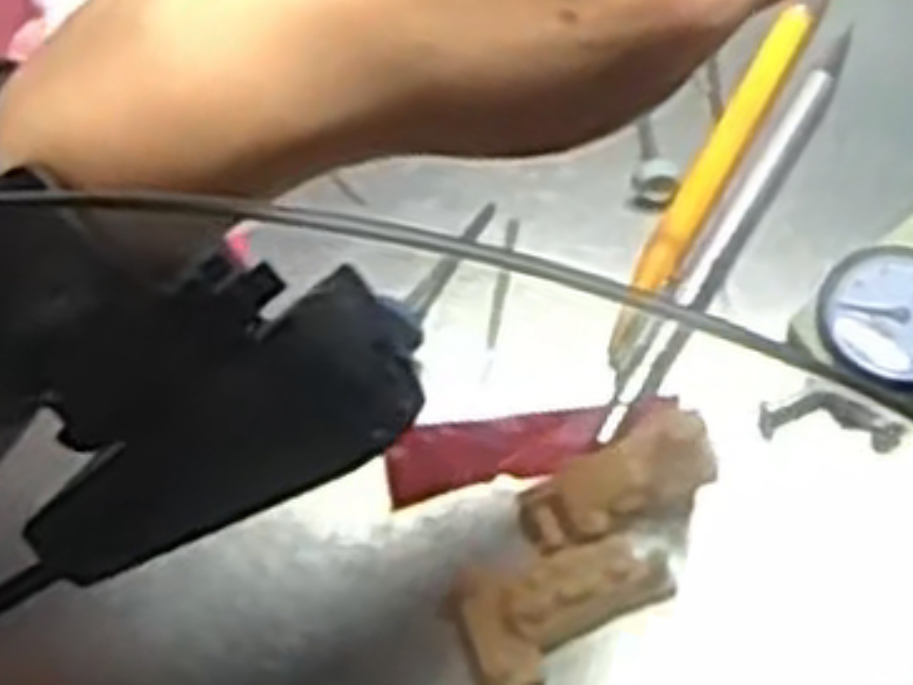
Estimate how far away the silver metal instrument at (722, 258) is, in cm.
42.8
